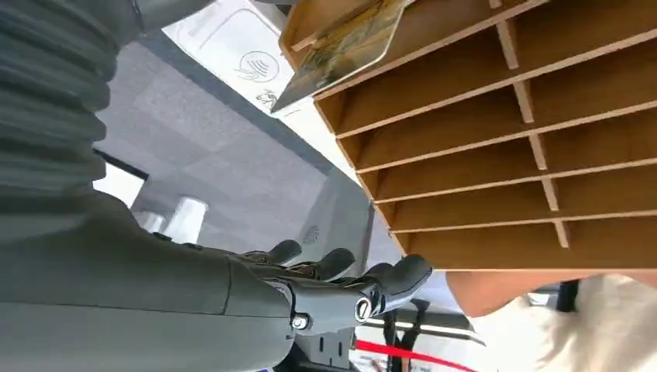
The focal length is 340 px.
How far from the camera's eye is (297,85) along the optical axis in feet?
0.473

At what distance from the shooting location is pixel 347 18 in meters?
0.164

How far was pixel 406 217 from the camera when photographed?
0.781 ft

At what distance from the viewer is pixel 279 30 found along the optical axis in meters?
0.229

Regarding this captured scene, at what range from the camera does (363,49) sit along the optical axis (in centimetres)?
12.3

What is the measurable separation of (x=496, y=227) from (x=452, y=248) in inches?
1.24

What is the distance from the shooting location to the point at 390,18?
0.127 meters

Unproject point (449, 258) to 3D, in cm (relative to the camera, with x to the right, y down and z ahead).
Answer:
(8.3, 4.8, 22.9)

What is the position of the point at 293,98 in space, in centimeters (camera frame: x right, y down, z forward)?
(-1.5, -3.6, 13.6)

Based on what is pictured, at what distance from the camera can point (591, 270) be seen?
7.09 inches

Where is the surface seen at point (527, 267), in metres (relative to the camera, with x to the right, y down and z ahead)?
(0.118, 0.047, 0.199)

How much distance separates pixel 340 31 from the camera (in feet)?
0.536

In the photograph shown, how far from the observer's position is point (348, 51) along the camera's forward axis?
0.133 m
